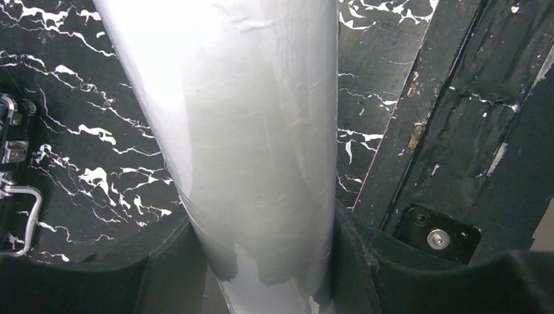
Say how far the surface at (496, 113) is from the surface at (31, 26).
50.6 centimeters
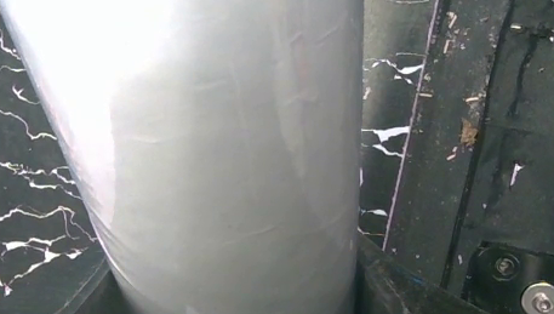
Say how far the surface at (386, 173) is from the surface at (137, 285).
21.5 centimeters
